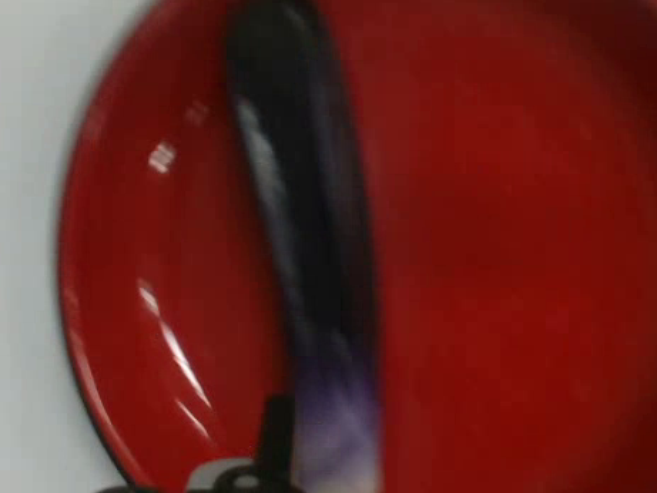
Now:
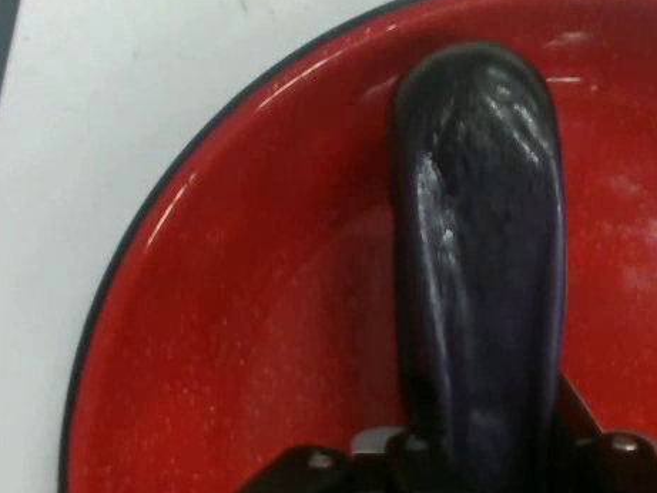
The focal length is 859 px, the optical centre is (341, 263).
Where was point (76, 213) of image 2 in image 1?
[45, 141]
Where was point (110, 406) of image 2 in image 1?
[84, 263]
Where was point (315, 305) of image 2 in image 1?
[217, 174]
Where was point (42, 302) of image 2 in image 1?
[34, 208]
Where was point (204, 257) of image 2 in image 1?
[130, 152]
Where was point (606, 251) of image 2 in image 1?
[408, 96]
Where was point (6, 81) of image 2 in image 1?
out of view
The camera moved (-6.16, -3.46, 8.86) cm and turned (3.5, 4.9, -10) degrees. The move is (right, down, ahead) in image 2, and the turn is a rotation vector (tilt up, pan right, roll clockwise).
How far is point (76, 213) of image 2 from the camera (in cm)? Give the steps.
Same point in image 1: (45, 141)
Lens distortion: small
With the camera's turn undone = (45, 141) rotated by (-3.5, -4.9, 10) degrees = (-14, 134)
Parallax in x = -14 - 76 = -90 px
Pixels from centre = -14 - 341 = -355 px
Depth = (focal length * move right - pixels from centre * move ahead) / parallax = (859 * (-6.16) - (-355) * 8.86) / (-90) = (-5291.44 - (-3145.3)) / (-90) = -2146.14 / (-90) = 23.8 cm
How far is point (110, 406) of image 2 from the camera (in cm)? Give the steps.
Same point in image 1: (84, 263)
Lens distortion: small
With the camera's turn undone = (84, 263) rotated by (-3.5, -4.9, 10) degrees = (1, 264)
Parallax in y = 264 - 406 = -142 px
Pixels from centre = 264 - 263 = 1 px
Depth = (focal length * move down - pixels from centre * move ahead) / parallax = (859 * (-3.46) - 1 * 8.86) / (-142) = (-2972.14 - 8.86) / (-142) = -2981 / (-142) = 21.0 cm
